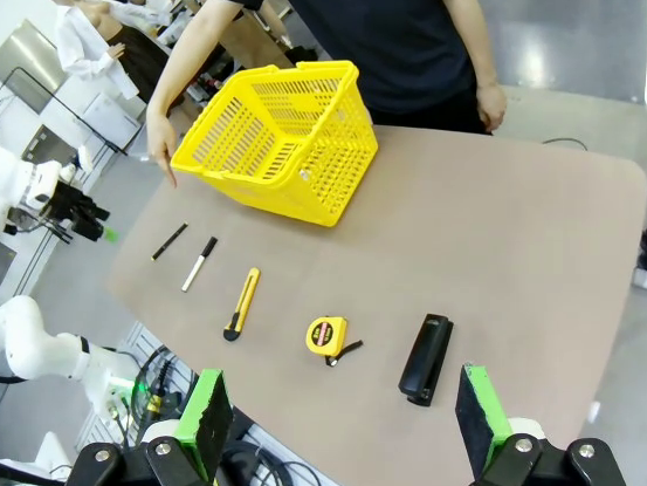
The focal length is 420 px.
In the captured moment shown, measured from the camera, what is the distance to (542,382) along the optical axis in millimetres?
458

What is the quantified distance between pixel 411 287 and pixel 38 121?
4091 millimetres

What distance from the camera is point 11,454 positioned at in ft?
8.581

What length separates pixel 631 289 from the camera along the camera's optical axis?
1.152 metres

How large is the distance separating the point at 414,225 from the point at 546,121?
4.671ft

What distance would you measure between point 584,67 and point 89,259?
3757mm

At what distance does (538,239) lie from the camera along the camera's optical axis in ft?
1.804

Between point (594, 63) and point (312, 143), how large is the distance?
6.183 feet

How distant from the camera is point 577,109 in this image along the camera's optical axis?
162.2 cm

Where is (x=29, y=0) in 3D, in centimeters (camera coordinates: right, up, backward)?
(-270.3, 220.8, -275.8)

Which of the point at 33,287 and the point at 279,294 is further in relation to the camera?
the point at 33,287

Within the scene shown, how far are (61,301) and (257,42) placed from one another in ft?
8.920

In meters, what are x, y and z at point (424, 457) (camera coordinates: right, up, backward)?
(0.127, -0.274, -0.487)

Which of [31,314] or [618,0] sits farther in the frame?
[618,0]

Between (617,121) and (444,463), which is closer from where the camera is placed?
(444,463)

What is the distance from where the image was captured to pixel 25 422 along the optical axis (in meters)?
2.686

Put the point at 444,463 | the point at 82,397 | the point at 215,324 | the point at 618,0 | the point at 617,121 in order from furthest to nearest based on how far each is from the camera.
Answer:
the point at 82,397
the point at 618,0
the point at 617,121
the point at 215,324
the point at 444,463

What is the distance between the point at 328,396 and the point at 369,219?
303mm

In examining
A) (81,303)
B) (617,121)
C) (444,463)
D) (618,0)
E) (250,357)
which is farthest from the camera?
(81,303)

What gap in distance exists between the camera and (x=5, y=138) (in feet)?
10.269

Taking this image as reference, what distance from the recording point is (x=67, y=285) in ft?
10.717

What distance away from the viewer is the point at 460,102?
36.44 inches

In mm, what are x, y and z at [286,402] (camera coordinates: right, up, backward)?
(-60, -249, -634)
